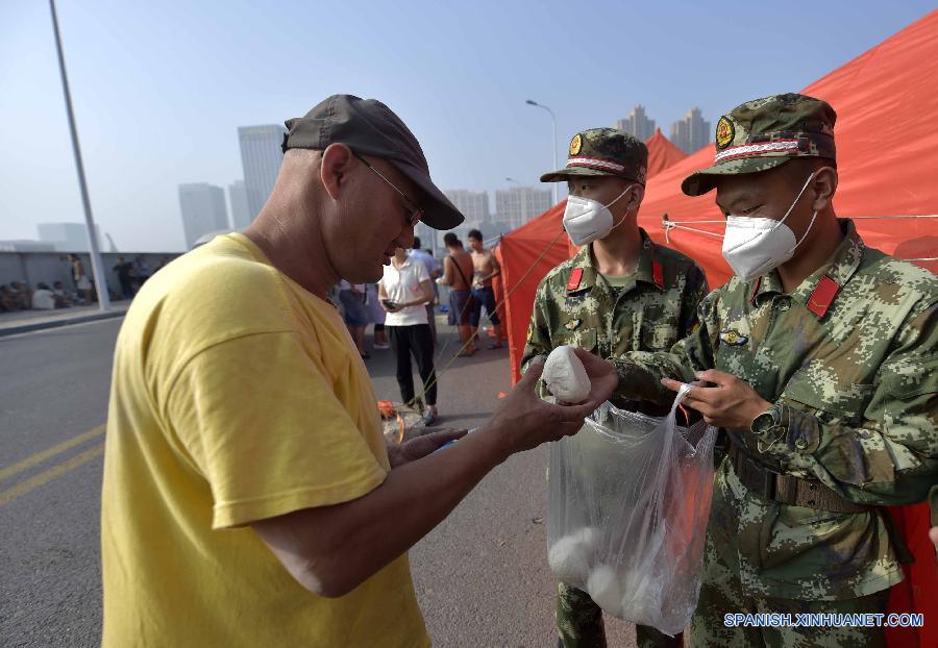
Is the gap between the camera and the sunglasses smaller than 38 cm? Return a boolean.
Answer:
False
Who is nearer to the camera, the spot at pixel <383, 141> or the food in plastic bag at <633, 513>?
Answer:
The spot at pixel <383, 141>
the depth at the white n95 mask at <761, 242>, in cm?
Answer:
101.9 cm
